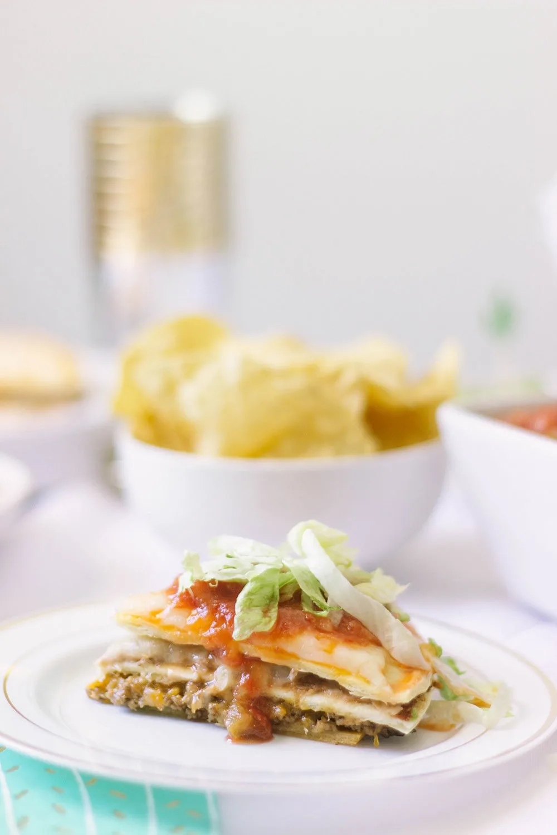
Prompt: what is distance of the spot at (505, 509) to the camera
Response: 71.9 cm

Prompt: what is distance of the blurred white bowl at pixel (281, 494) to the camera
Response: 75.2 cm

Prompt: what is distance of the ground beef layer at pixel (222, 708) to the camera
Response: 59.3 cm

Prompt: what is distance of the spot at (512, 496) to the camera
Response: 71.1 cm

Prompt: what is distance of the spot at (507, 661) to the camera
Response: 63.0 cm

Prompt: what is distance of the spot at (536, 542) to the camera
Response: 70.6 cm

